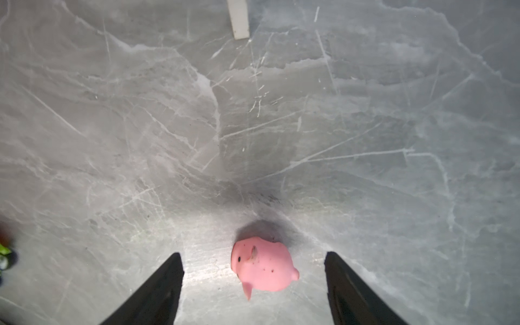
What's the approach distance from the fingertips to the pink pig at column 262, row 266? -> 0.7 inches
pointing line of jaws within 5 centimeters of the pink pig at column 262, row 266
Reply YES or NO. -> YES
